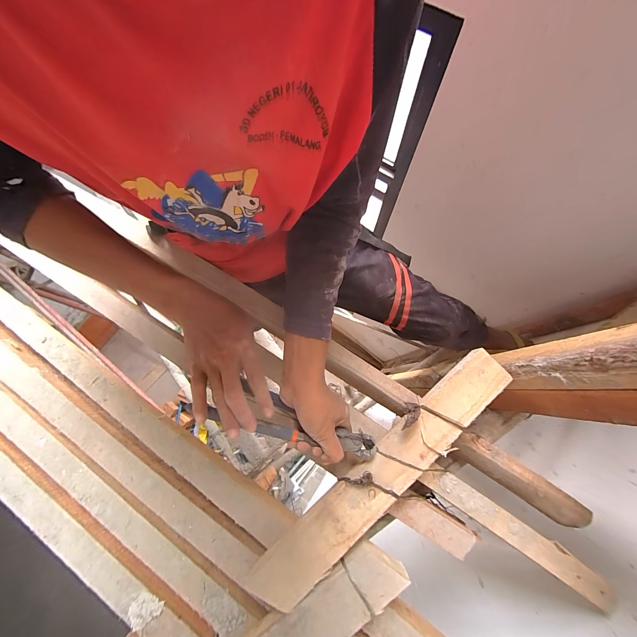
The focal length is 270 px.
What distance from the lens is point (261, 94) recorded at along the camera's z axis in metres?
0.172

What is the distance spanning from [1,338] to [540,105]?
0.977 metres

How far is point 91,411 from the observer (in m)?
0.417

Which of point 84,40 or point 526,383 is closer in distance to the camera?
point 84,40

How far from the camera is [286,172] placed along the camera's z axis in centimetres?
23.8

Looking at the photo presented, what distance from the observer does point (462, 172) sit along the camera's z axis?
63.5 cm

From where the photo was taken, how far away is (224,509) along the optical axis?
1.199 feet

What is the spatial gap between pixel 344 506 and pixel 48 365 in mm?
519

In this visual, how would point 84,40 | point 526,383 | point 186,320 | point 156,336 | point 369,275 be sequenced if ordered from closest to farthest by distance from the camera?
point 84,40, point 186,320, point 526,383, point 156,336, point 369,275

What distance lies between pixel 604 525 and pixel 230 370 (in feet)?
1.997

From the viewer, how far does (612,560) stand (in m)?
0.383

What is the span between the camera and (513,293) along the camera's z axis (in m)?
0.874

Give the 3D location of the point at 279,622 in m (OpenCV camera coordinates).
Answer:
(-0.043, 0.334, 0.297)

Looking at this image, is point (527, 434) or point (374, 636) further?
point (527, 434)

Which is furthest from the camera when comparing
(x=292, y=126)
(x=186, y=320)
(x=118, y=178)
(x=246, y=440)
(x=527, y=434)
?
(x=246, y=440)

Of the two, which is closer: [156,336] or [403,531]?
[156,336]

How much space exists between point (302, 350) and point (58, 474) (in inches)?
15.44

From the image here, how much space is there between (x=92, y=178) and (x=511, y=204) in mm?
941

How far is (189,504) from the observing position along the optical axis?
1.189ft

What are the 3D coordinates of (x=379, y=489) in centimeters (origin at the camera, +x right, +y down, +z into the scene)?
(7.6, 21.1, 33.3)

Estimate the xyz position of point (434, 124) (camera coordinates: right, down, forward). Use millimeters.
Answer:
(245, -409, 570)

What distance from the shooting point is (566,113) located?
0.444 m

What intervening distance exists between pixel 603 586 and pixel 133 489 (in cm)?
62.6
